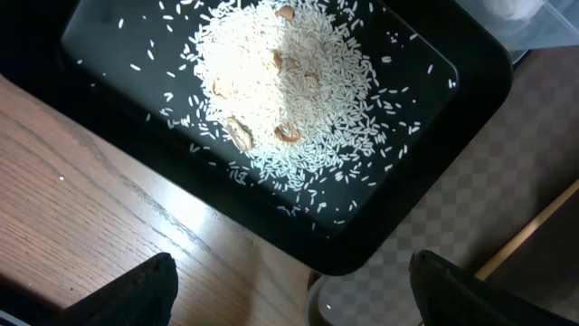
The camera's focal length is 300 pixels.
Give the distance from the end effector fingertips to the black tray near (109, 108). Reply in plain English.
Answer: From the end effector fingertips to the black tray near (109, 108) it is 18.7 cm.
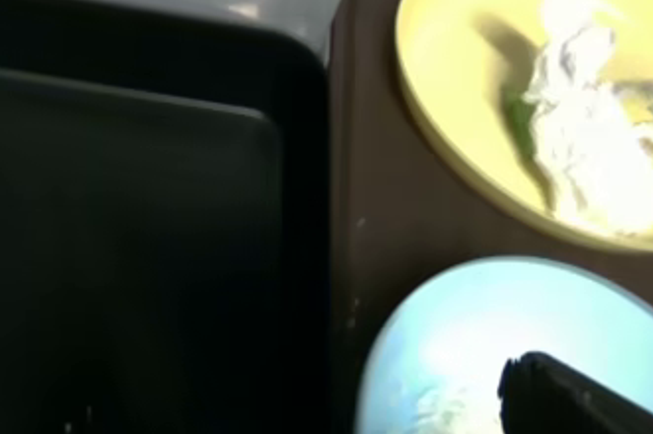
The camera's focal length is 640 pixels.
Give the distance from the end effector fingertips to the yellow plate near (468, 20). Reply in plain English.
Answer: From the end effector fingertips to the yellow plate near (468, 20) it is 28.8 cm.
